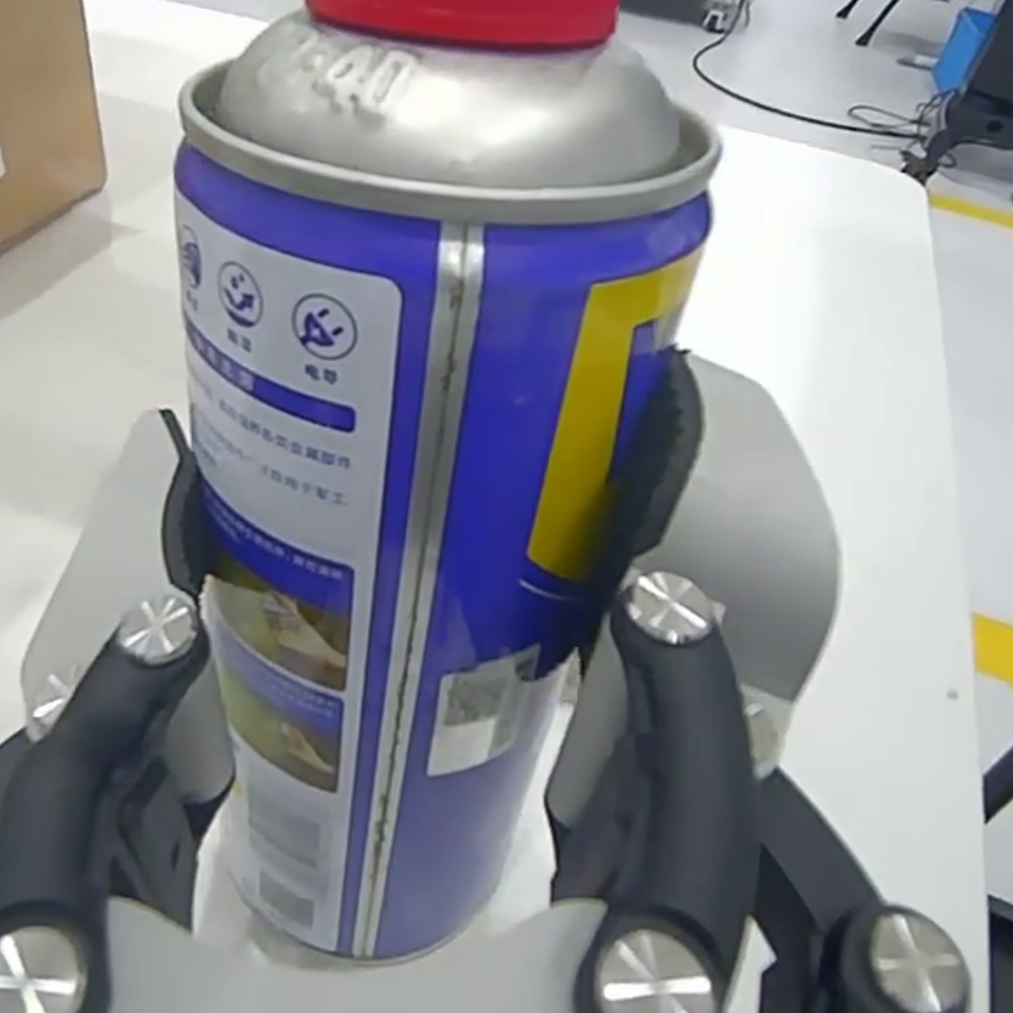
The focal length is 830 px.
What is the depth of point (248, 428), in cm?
9.4
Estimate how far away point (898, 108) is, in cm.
246.6
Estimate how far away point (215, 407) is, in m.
0.099
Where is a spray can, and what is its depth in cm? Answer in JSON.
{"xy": [438, 232], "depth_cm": 7.8}
